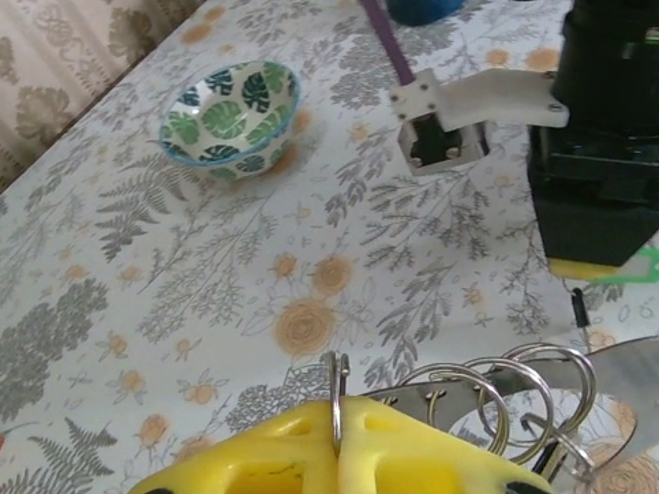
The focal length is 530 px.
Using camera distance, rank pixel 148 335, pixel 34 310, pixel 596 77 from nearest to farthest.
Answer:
pixel 596 77 → pixel 148 335 → pixel 34 310

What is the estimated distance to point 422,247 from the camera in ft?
1.198

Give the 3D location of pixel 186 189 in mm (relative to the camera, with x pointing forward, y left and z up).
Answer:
(470, 127, 52)

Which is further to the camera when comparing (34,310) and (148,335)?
(34,310)

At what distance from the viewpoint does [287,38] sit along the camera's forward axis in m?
0.569

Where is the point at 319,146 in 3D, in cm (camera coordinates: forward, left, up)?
(45.3, 0.8, 8.6)

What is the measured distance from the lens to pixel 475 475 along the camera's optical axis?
0.067 metres

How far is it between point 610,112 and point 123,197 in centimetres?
41.0

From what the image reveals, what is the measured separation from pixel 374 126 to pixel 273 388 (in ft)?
0.766

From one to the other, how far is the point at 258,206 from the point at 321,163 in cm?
6.4

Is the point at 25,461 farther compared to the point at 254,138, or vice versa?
the point at 254,138

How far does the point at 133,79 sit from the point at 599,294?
0.535m

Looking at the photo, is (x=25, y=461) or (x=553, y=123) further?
(x=25, y=461)

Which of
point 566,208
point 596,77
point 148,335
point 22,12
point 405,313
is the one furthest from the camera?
point 22,12

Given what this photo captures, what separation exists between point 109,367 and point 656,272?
1.189ft

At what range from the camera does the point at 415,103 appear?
0.232 m

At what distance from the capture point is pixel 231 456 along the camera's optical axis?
0.073 meters

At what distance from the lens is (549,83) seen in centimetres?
23.9

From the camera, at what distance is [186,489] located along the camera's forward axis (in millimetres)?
65

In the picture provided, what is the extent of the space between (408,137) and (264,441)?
19.4 cm

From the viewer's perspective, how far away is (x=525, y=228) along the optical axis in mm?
351

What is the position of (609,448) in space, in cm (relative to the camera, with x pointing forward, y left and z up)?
(26.6, -14.0, -10.0)

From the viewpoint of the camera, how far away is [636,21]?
0.191 m
